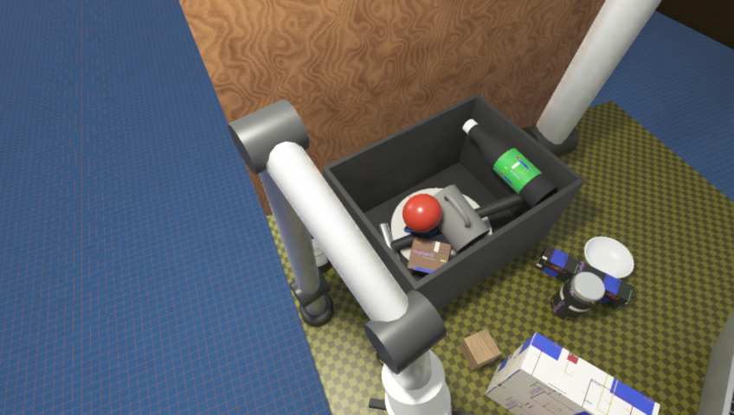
Does the gap between the lens and the bowl at (x=608, y=257) exceed 70 cm?
=> yes
is the box at (x=571, y=266) further away than 200 cm from cam
=> no
Looking at this photo, what's the depth of point (x=614, y=176)?
=> 101.2 cm
Range to the block at (x=479, y=349)?
=> 71.6 cm
Could you check which is nearer to the camera, point (x=609, y=258) or the mug at (x=458, y=220)?
=> the mug at (x=458, y=220)
How far away from the viewer does point (x=589, y=286) sit?
=> 71.3 cm
Is point (x=435, y=402) farther from the camera than point (x=458, y=247), or is it the other way around?
=> point (x=458, y=247)
